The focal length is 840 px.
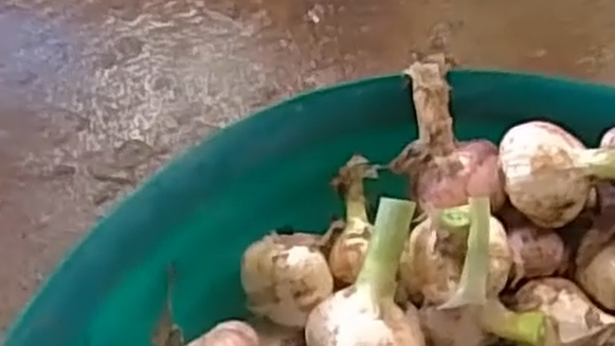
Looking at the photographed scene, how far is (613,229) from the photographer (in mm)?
473

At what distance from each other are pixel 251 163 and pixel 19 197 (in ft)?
0.797

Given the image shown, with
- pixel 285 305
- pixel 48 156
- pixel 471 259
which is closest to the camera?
pixel 471 259

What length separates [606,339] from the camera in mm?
463

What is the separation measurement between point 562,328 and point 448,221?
11.2cm

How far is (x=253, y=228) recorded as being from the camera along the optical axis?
1.601ft

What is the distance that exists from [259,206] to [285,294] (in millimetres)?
54

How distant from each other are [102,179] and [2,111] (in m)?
0.105

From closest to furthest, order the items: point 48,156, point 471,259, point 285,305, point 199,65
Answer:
point 471,259
point 285,305
point 48,156
point 199,65

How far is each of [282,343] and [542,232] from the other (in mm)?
164

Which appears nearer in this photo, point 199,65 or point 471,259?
point 471,259

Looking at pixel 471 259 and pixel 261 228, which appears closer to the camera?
pixel 471 259

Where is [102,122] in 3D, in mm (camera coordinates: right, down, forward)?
(-166, -41, 671)

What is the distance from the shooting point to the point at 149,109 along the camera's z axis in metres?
0.680

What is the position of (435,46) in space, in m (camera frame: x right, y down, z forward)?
(0.114, -0.113, 0.750)

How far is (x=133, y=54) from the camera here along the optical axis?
0.712 m

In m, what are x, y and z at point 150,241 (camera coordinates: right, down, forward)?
(-0.084, 0.037, 0.444)

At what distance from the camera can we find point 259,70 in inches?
28.53

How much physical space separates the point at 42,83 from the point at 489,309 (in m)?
0.418

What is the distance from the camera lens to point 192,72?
2.318 ft

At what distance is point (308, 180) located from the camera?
496mm

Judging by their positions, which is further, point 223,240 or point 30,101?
point 30,101

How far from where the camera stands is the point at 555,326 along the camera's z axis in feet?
1.508
